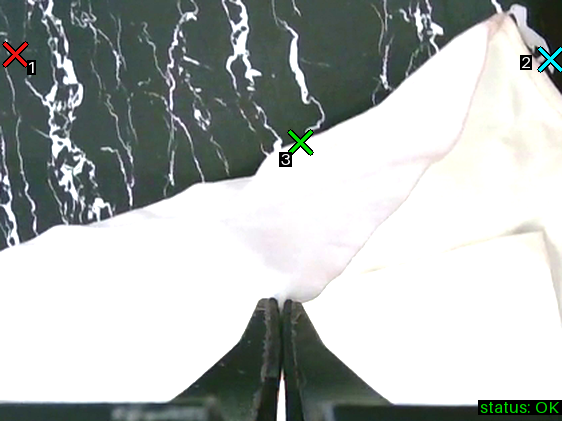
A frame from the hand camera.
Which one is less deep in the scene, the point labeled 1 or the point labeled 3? point labeled 3
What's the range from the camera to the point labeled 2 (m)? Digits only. 0.29
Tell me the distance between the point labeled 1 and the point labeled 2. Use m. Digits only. 0.50
